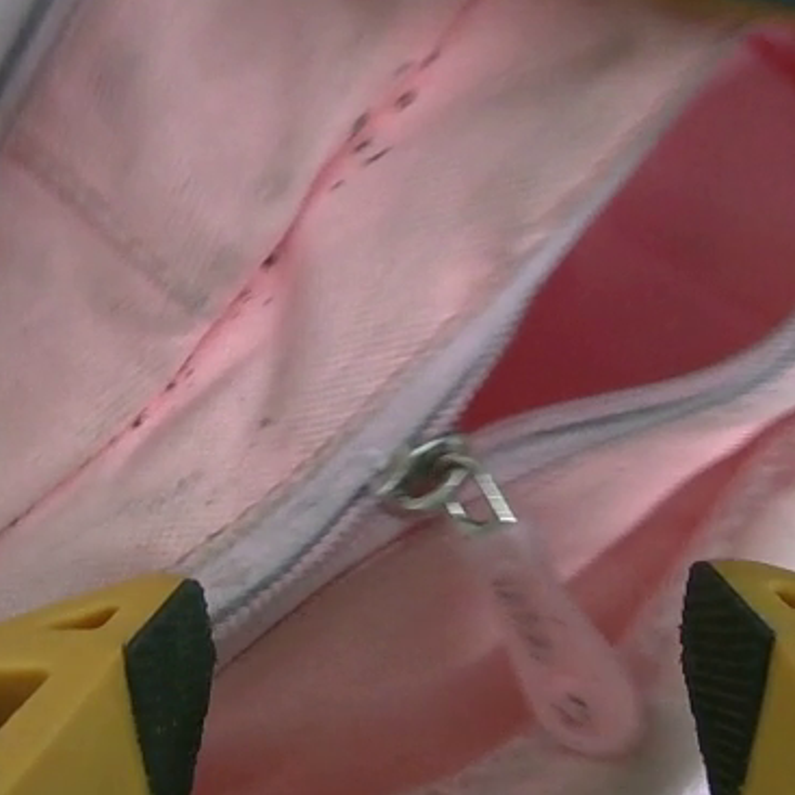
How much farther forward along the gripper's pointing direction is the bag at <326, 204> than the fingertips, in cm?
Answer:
3.0 centimetres.
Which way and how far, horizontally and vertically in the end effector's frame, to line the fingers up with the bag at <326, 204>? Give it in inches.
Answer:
Go 0.6 inches left and 1.4 inches up.
